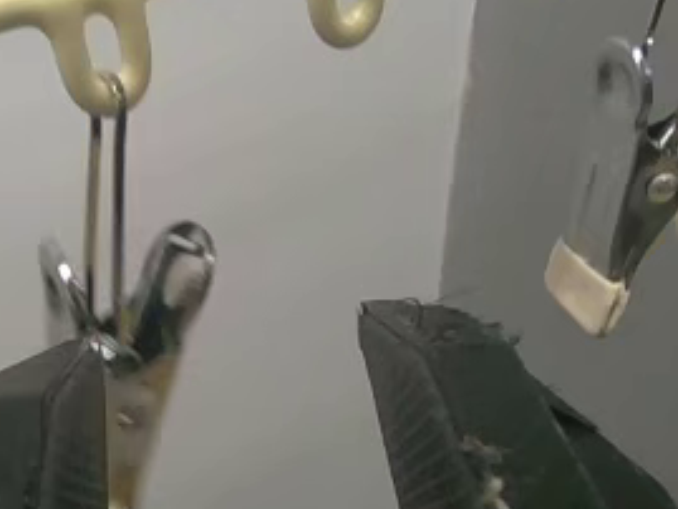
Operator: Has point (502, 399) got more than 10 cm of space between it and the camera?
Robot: no
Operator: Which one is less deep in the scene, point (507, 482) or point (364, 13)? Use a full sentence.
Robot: Depth-wise, of point (507, 482) and point (364, 13), the nearer is point (507, 482).
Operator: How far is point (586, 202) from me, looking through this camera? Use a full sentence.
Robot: Seen from the camera, point (586, 202) lies at a depth of 24.8 cm.
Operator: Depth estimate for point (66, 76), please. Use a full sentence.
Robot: Looking through the camera, point (66, 76) is about 15.3 cm away.
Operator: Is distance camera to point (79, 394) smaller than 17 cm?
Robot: yes
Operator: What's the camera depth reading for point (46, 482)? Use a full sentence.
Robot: The distance between the lens and point (46, 482) is 7.3 cm.
